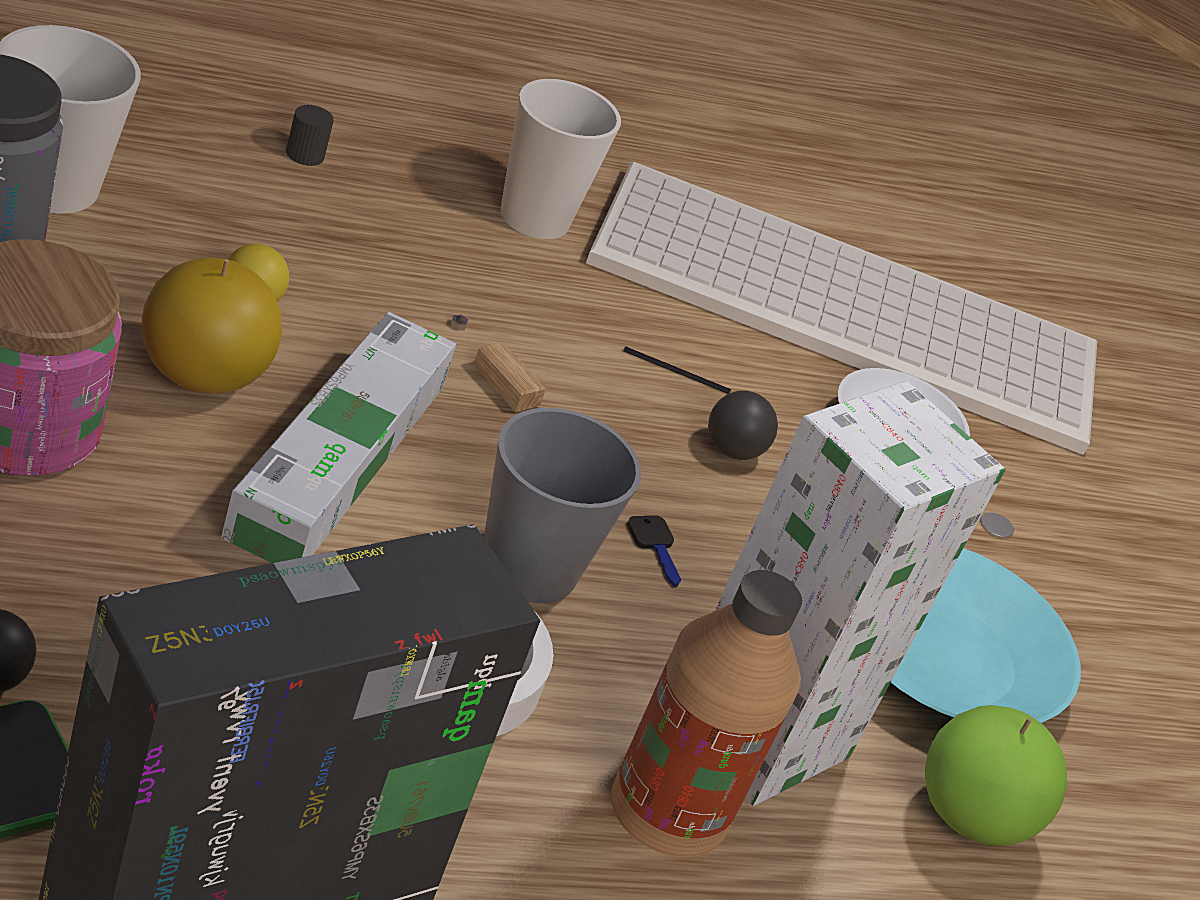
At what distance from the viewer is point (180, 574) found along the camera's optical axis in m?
1.114

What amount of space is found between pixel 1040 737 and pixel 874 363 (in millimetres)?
387

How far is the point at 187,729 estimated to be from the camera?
2.588 feet

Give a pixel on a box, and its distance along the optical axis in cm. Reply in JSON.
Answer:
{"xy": [860, 559], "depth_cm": 100.5}

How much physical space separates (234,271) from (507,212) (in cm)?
29.0

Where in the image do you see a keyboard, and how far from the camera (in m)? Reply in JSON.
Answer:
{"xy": [849, 304], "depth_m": 1.467}

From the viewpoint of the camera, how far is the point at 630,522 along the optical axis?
49.02 inches

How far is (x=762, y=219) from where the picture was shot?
1.524m

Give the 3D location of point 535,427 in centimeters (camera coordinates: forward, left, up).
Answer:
(117.1, 3.5, 1.2)

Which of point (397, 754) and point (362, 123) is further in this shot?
point (362, 123)

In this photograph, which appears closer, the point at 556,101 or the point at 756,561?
the point at 756,561

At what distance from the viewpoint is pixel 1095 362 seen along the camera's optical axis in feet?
4.957

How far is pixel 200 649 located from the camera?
2.613 feet

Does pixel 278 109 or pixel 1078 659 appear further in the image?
pixel 278 109

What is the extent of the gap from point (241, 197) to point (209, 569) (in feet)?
1.138

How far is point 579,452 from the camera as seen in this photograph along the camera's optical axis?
1.184 meters

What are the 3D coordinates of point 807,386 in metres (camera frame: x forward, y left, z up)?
(1.408, -0.136, 0.042)

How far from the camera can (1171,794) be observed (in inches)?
47.54

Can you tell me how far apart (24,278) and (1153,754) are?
680 millimetres
